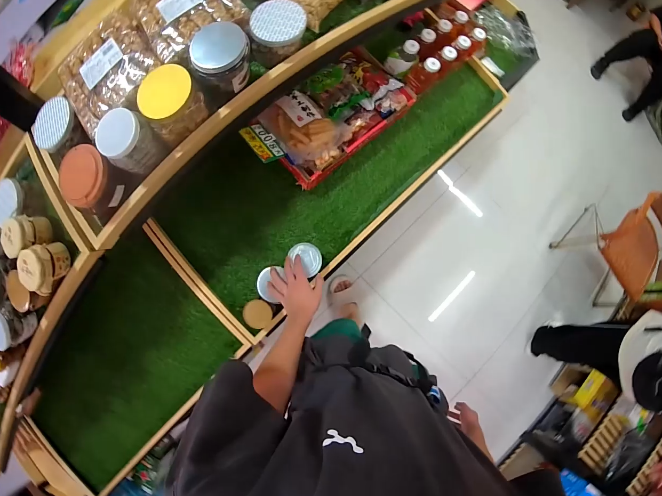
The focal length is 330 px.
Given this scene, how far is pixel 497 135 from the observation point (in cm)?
173.6

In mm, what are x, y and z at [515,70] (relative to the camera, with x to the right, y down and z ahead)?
(780, -791, 1117)

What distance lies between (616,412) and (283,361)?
183.1 cm

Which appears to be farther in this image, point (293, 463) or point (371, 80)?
point (371, 80)

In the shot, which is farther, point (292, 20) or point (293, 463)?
point (292, 20)

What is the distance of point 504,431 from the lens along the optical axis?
1.584 m

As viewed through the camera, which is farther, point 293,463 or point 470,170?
point 470,170

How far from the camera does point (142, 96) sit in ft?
1.277

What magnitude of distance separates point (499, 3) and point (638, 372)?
1.712 m

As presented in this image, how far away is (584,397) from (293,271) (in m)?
1.739

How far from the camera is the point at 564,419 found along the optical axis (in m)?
1.333

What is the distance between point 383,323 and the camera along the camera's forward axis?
1.549 meters

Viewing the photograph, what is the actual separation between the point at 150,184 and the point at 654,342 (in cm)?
146.7

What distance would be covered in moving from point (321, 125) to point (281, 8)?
372 millimetres

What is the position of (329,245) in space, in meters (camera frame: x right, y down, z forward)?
(-0.004, -0.008, 0.932)

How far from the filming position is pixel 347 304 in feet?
5.076

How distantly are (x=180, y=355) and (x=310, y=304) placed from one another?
482 mm

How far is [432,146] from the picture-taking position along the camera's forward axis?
3.285 feet

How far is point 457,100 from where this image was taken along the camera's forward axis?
39.66 inches

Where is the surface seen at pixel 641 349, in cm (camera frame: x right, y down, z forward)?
(105.3, 38.0, 71.1)

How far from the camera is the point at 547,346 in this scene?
1.479m

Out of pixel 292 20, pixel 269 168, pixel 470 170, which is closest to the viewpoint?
pixel 292 20

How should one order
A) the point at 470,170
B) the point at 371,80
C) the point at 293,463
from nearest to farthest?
the point at 293,463, the point at 371,80, the point at 470,170
